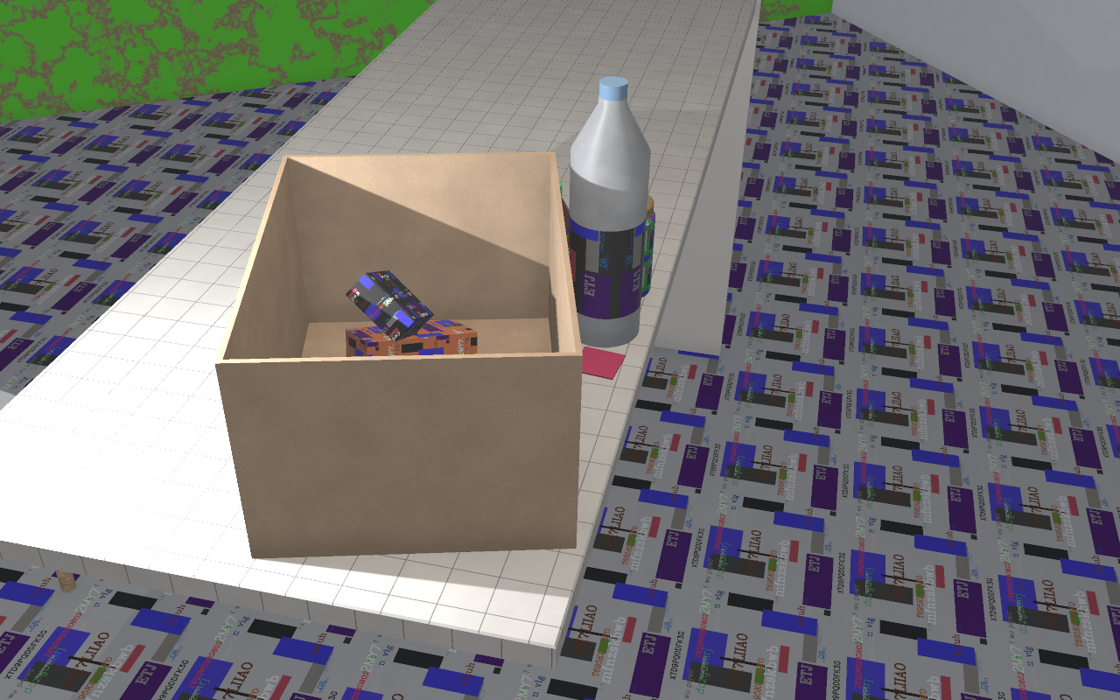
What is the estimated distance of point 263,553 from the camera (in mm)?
1047

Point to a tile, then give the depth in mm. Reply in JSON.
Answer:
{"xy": [601, 362], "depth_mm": 1315}

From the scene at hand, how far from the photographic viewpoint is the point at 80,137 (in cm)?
405.6

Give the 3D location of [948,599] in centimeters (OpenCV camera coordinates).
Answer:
(77.9, 50.2, 228.6)

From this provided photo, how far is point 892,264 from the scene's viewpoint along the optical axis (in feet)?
11.148

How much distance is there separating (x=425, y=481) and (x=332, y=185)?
42.2 centimetres

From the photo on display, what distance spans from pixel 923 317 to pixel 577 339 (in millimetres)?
2412

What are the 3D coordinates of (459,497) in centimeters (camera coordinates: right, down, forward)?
(-9.0, 13.2, 102.3)

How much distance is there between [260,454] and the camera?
38.63 inches

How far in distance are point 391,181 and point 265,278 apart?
22.3cm

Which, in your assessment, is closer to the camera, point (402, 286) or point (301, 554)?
point (301, 554)

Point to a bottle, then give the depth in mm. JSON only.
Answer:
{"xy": [608, 219], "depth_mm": 1248}

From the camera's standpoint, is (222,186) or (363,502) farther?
(222,186)

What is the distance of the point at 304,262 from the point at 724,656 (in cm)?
123.6

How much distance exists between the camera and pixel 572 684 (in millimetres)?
2097

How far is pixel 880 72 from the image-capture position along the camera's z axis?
15.481 feet

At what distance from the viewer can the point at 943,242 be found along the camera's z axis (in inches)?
138.37

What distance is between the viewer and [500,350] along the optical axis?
1.331 m

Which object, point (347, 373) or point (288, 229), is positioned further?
point (288, 229)
